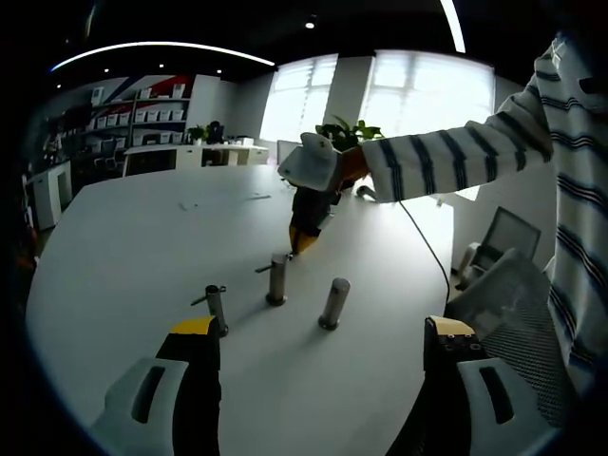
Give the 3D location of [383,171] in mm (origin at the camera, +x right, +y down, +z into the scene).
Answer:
(97, -91, 280)

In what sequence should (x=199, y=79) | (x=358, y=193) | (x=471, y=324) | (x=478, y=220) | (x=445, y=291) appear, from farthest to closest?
(x=199, y=79)
(x=478, y=220)
(x=358, y=193)
(x=445, y=291)
(x=471, y=324)

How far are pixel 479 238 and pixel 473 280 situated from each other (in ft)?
4.116

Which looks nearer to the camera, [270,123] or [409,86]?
[409,86]

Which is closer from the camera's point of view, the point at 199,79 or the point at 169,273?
the point at 169,273

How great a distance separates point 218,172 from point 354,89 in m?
2.522

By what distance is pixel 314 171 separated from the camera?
25.7cm

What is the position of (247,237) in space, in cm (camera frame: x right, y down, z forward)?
(-13.8, 1.1, 37.5)

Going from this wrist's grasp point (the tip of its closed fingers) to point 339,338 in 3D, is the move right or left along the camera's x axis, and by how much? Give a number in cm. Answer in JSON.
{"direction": "right", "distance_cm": 2.1}

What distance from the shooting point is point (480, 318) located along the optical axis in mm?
213

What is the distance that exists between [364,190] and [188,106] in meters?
5.011

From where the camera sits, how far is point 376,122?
2.357 m

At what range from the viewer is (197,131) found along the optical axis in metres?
2.424

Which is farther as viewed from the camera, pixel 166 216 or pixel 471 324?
pixel 166 216

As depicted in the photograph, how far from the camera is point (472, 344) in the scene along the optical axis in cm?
6.5

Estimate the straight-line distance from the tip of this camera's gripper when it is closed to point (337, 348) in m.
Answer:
0.108

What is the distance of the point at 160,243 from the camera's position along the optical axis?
0.280m

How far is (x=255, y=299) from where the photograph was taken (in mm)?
238

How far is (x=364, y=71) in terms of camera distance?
2.165m

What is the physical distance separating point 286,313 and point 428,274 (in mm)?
321

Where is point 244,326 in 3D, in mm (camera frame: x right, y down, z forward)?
(-82, 105, 197)

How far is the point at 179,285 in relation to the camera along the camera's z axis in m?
0.217

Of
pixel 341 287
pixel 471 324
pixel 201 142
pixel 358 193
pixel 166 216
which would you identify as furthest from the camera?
pixel 201 142

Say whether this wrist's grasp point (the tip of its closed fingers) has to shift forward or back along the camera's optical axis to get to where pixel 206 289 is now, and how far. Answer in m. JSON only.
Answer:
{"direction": "forward", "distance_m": 0.037}

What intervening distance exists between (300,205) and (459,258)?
8.027ft

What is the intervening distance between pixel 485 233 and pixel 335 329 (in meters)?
2.464

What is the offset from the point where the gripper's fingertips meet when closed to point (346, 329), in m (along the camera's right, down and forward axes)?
(0.031, 0.060, 0.109)
